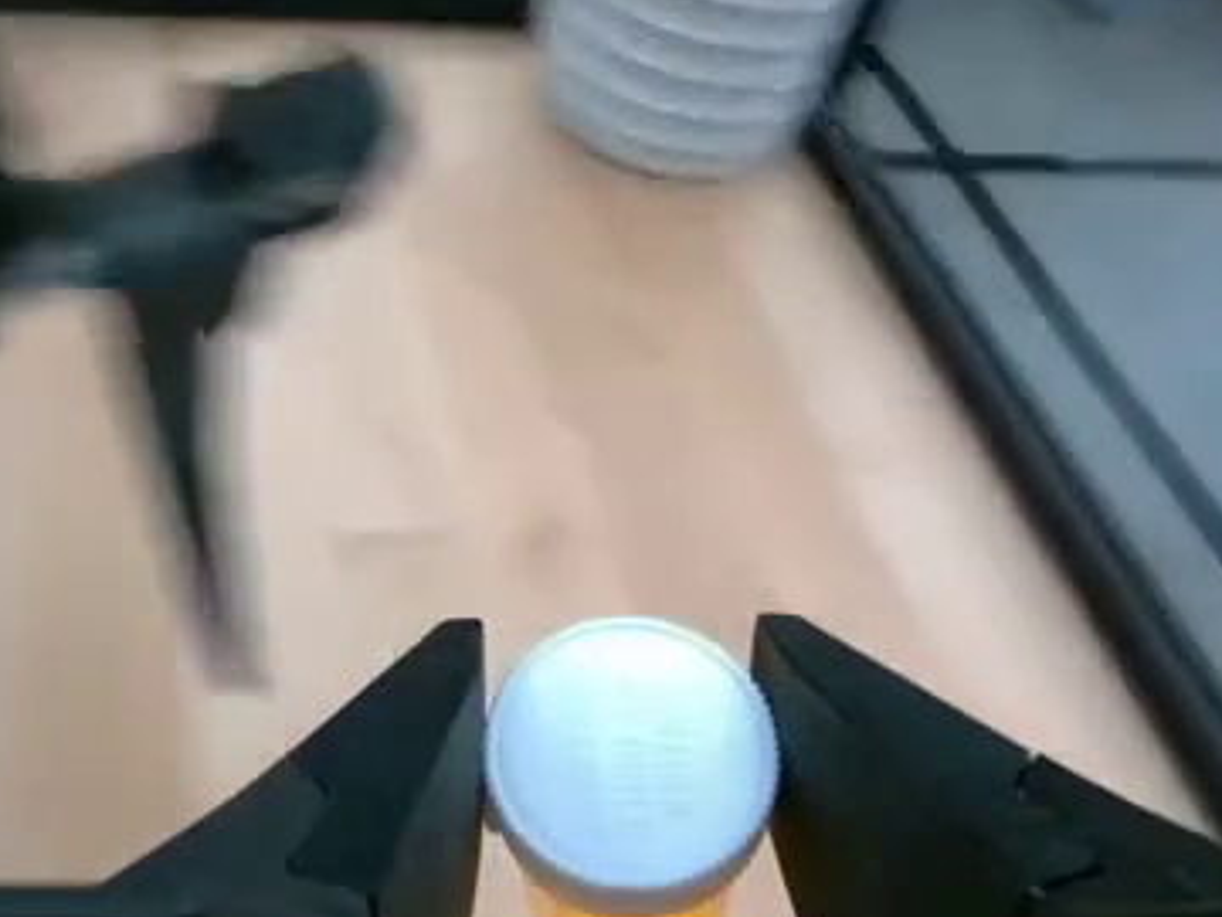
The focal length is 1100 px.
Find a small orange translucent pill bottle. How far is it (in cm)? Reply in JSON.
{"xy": [633, 765], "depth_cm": 9.3}
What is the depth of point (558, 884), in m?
0.091
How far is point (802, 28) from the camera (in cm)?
45.1
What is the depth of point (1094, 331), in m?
1.851
